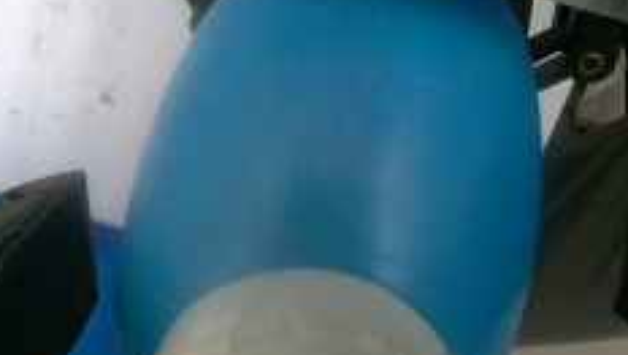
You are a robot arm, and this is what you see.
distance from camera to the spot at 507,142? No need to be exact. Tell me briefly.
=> About 6 cm.
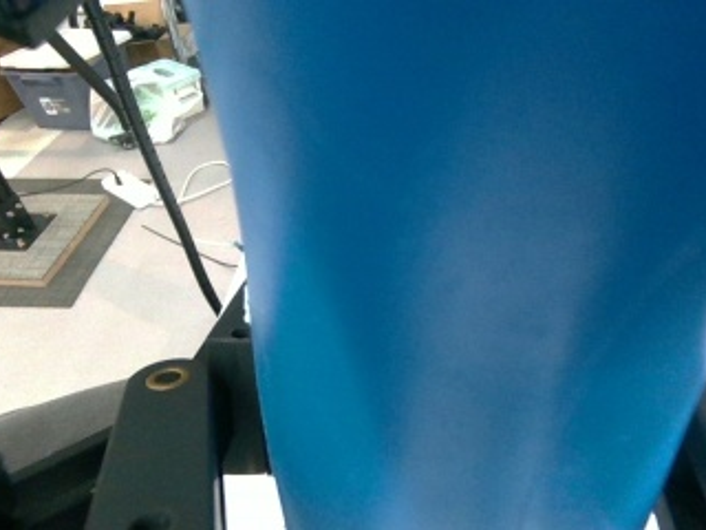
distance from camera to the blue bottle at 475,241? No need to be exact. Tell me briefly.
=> About 4 cm.
